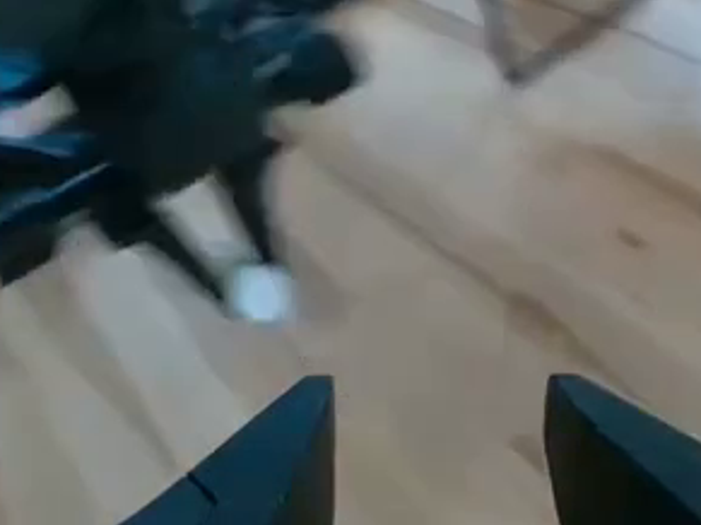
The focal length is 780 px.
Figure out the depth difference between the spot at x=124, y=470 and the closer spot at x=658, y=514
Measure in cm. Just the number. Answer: 35.4
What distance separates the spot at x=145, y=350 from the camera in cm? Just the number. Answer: 48.0
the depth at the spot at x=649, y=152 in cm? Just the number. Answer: 45.2
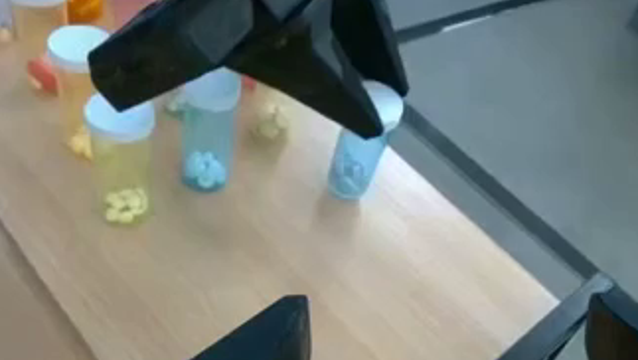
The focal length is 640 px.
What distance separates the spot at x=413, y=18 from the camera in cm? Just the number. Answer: 242.6
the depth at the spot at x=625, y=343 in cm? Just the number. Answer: 8.5
